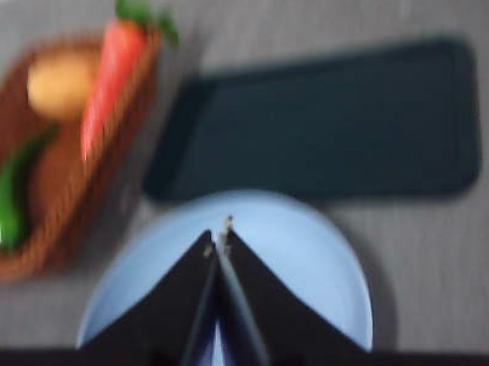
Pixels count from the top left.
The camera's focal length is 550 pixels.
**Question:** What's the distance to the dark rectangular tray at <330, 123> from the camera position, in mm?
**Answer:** 442

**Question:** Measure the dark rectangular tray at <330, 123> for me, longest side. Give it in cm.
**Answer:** 27.0

